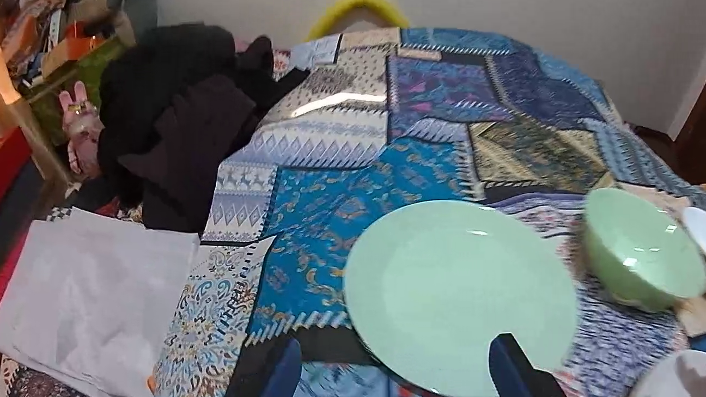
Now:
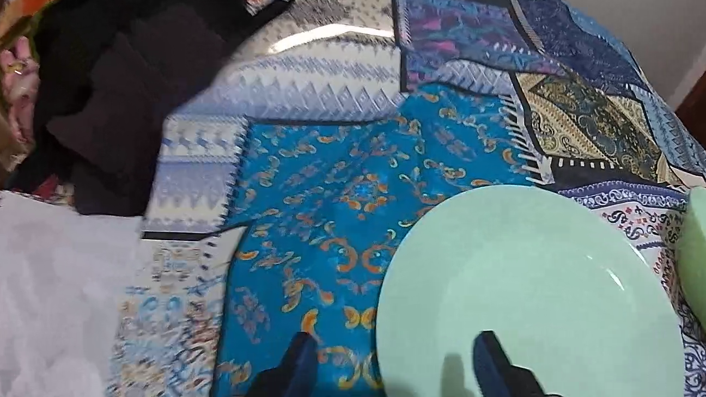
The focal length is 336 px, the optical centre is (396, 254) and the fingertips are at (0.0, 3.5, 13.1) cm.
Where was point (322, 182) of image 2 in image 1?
[327, 207]
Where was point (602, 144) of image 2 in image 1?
[537, 168]
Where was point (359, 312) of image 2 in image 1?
[340, 269]
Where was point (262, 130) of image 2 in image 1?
[288, 174]
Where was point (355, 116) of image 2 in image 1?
[352, 164]
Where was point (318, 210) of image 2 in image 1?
[323, 222]
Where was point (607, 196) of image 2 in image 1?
[524, 204]
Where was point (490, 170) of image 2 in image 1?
[438, 193]
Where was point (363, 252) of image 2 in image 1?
[346, 240]
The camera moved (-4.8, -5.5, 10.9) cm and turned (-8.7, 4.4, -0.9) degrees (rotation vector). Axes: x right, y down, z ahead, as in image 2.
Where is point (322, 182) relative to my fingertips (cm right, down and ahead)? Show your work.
Match in image 1: (327, 207)
Lens distortion: small
With the camera's turn undone = (327, 207) rotated by (8.7, -4.4, 0.9) degrees = (298, 151)
Parallax in y = 151 - 182 = -31 px
Pixels from centre = 151 - 254 = -103 px
Depth = (focal length × move down - pixels from centre × move ahead) / parallax = (336 × (-5.5) - (-103) × 10.9) / (-31) = (-1848 - (-1122.7)) / (-31) = -725.3 / (-31) = 23.4 cm
Right of the camera ≈ -5.4 cm
Down from the camera ≈ -5.3 cm
Offset = (right, down, depth) - fingertips = (-5.4, -5.3, 23.4) - (0.0, 3.5, 13.1) = (-5.4, -8.8, 10.3) cm
Is that point where the fingertips would close? no
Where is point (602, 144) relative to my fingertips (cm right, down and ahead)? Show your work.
Match in image 1: (537, 168)
Lens distortion: too large to triangulate
Depth by eye ≈ 25.7 cm
Right of the camera ≈ 19.1 cm
Down from the camera ≈ -10.3 cm
Offset = (right, down, depth) - fingertips = (19.1, -10.3, 25.7) - (0.0, 3.5, 13.1) = (19.1, -13.8, 12.6) cm
Is that point where the fingertips would close? no
